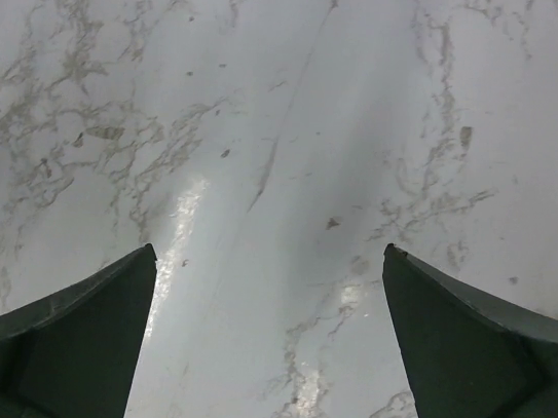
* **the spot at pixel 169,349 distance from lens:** 0.275 metres.
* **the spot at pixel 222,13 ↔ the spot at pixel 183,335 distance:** 0.219 metres.
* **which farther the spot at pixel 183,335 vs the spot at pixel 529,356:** The spot at pixel 183,335.
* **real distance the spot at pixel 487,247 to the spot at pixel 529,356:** 0.211 metres.
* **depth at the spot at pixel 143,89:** 0.272 metres.
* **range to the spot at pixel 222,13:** 0.266 metres.
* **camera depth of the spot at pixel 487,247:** 0.256 metres.
